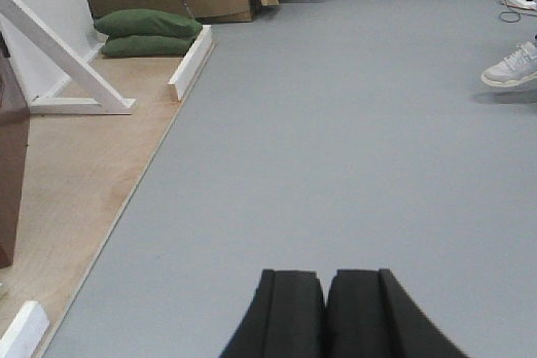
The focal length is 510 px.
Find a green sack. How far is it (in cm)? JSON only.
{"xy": [139, 21], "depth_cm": 237.0}
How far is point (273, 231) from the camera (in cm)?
145.0
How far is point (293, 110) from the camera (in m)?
2.019
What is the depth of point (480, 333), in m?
1.158
